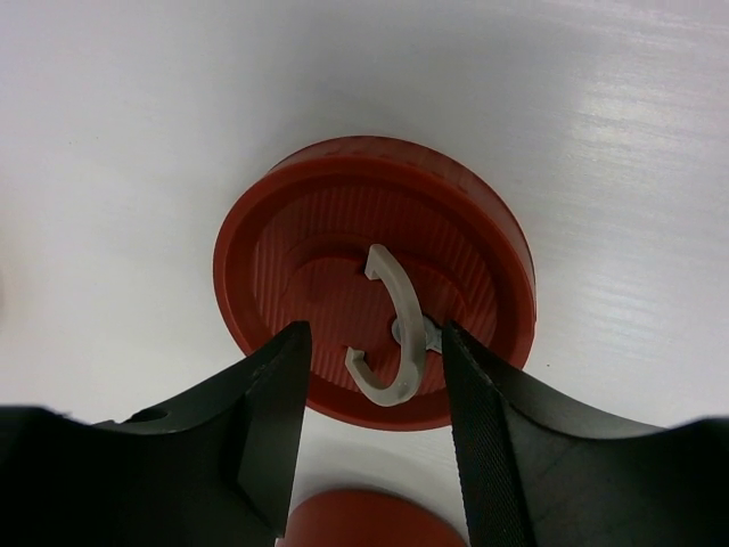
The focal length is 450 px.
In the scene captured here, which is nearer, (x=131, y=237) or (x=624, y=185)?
(x=624, y=185)

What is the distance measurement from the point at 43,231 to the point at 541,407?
0.725 feet

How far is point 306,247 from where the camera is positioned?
0.15m

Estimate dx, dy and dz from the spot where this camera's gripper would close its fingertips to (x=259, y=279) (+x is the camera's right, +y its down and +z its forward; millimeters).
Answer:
(-42, -17, 15)

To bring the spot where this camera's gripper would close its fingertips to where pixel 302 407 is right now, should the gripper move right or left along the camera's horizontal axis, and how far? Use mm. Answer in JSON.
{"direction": "left", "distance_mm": 21}

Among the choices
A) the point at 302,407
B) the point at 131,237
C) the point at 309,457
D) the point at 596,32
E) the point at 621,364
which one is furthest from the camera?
the point at 309,457

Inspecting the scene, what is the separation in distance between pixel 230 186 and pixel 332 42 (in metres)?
0.06

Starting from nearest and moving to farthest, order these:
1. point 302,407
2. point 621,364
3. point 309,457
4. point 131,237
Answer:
point 302,407, point 621,364, point 131,237, point 309,457

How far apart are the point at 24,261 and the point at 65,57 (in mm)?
113

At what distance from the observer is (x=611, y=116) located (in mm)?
119

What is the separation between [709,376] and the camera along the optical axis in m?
0.15

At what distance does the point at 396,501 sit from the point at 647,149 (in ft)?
0.65

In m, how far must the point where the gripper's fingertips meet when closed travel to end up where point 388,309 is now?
0.009

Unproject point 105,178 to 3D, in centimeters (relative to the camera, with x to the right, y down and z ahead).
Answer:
(-10.5, -3.8, 17.5)

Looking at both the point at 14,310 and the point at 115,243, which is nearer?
the point at 115,243

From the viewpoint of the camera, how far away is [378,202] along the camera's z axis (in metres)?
0.14

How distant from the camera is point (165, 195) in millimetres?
171

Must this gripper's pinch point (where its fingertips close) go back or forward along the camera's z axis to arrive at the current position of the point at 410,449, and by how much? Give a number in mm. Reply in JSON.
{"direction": "forward", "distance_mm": 63}

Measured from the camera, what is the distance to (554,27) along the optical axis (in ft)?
0.37

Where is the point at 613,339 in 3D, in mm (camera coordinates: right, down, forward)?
(84, 22, 153)

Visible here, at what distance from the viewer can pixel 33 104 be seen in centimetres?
16.5

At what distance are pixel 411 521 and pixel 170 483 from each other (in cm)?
19.8

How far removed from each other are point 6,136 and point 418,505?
0.830ft

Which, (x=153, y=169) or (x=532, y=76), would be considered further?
(x=153, y=169)

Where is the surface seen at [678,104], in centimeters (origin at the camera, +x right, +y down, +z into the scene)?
(7.9, -4.4, 11.3)

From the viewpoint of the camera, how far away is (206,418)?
0.230ft

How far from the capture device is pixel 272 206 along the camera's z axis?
0.14 metres
